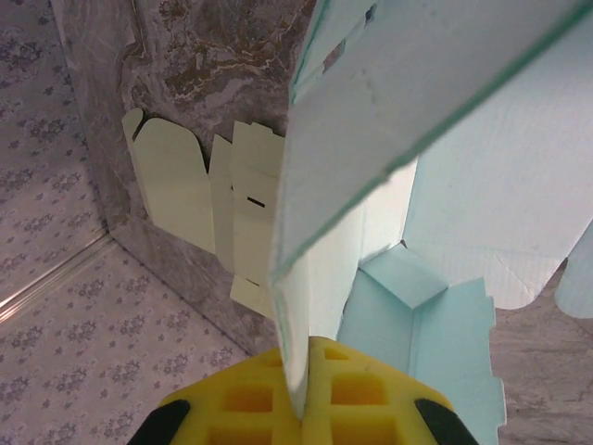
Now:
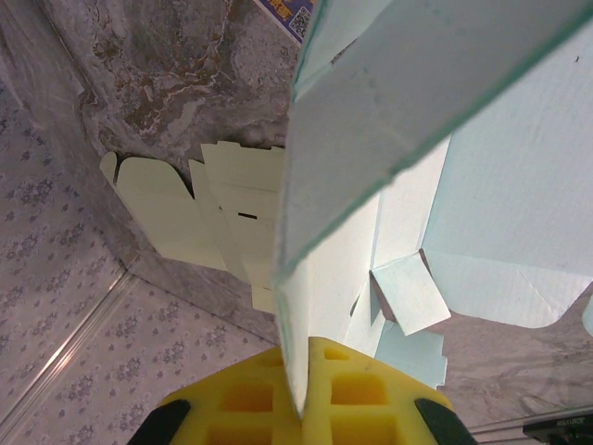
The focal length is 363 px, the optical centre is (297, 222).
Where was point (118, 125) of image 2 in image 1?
[155, 84]
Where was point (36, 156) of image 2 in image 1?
[58, 94]
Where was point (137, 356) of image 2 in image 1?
[94, 320]
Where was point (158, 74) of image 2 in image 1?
[215, 45]
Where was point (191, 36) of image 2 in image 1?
[260, 18]
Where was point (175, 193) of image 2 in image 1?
[190, 163]
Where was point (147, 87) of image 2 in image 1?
[200, 55]
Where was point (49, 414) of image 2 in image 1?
out of view
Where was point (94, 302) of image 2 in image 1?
[66, 255]
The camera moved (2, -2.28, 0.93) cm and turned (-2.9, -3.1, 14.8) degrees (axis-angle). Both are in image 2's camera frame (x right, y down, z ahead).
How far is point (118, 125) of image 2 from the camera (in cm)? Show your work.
In image 1: (155, 84)
Lens distortion: small
Without the rotation = (155, 84) rotated by (2.9, 3.1, -14.8) degrees = (142, 105)
Parallax in x = 142 − 118 = 24 px
Pixels from centre = 142 − 297 = -155 px
Depth = (focal length × move right − pixels from centre × move ahead) ÷ parallax = (363 × 2 − (-155) × 0.93) ÷ 24 = (726 − (-144.15)) ÷ 24 = 870.15 ÷ 24 = 36.3 cm
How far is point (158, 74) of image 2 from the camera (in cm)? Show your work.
In image 1: (215, 45)
Lens distortion: small
Without the rotation = (215, 45) rotated by (2.9, 3.1, -14.8) degrees = (188, 49)
Parallax in x = 188 − 158 = 30 px
Pixels from centre = 188 − 297 = -109 px
Depth = (focal length × move right − pixels from centre × move ahead) ÷ parallax = (363 × 2 − (-109) × 0.93) ÷ 30 = (726 − (-101.37)) ÷ 30 = 827.37 ÷ 30 = 27.6 cm
